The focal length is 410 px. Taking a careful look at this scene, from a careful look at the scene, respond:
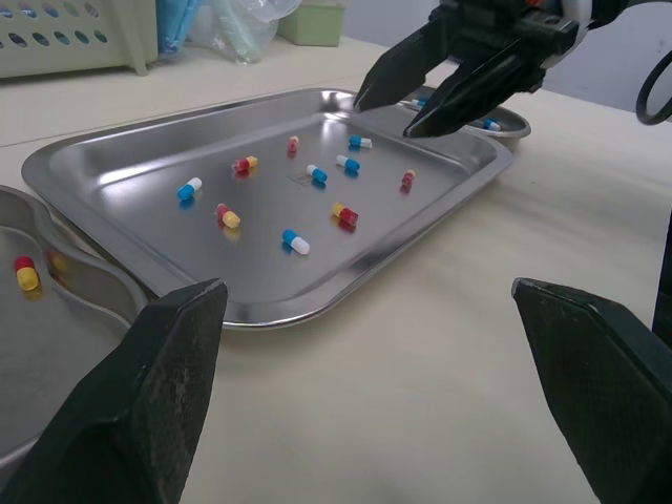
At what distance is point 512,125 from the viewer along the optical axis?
1.379 ft

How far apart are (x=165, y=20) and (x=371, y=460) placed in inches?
22.39

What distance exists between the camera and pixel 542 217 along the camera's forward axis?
1.000 ft

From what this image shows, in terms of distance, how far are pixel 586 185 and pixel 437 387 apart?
28.7cm

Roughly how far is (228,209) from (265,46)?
46.7cm

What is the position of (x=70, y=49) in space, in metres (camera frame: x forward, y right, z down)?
(0.425, -0.280, -0.211)

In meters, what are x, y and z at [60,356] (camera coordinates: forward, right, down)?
(0.163, -0.112, 0.042)

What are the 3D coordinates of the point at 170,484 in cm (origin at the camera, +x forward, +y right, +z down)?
(6.6, -2.7, 3.7)

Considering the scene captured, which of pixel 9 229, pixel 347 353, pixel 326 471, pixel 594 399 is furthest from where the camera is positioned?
pixel 9 229

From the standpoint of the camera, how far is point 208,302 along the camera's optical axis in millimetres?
88

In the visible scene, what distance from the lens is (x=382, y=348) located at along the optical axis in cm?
18.6

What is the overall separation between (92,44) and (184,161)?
0.811 feet

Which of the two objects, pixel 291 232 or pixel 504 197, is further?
pixel 504 197

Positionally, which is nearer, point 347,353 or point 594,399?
point 594,399

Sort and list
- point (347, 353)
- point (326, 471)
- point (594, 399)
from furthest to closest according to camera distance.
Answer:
point (347, 353), point (326, 471), point (594, 399)

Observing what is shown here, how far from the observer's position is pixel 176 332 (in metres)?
0.070

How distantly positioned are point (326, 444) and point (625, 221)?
0.969 ft

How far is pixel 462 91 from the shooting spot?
0.192 m

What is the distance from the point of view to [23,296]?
0.186 metres

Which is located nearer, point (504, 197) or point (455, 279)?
point (455, 279)

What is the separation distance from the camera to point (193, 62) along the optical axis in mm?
561

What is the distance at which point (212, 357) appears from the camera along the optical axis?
92 mm

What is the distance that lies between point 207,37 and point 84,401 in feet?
2.176
